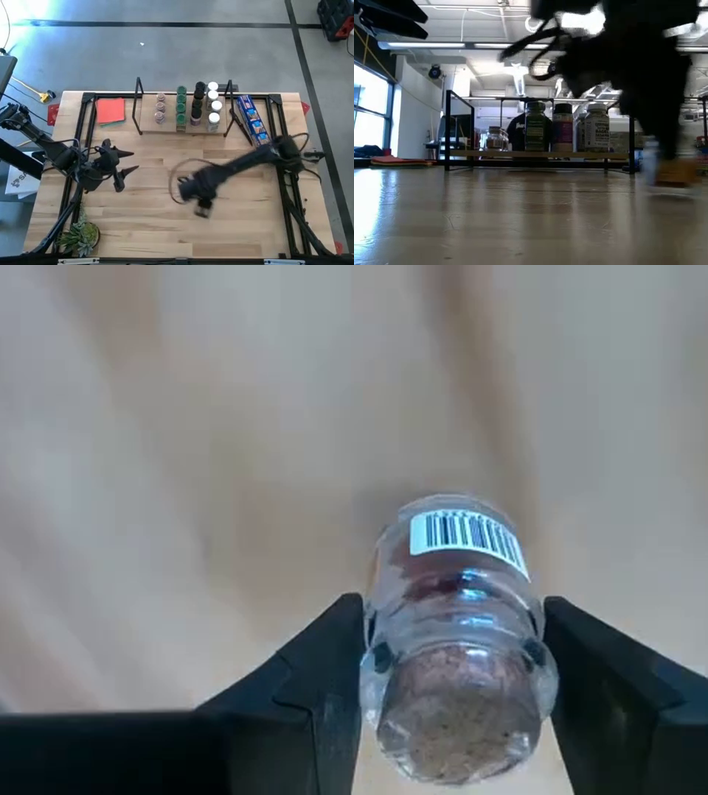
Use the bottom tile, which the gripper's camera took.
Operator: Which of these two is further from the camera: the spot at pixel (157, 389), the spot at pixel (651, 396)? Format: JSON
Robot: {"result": "spot at pixel (157, 389)"}
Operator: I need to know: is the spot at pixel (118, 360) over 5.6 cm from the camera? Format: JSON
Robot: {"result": true}
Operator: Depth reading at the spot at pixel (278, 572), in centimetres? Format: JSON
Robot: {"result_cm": 13.3}
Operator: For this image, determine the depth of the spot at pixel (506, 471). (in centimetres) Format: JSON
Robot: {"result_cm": 10.6}
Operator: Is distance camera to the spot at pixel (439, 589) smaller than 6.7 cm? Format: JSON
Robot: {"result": false}
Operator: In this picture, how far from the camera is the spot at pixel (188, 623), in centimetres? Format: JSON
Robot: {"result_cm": 14.9}
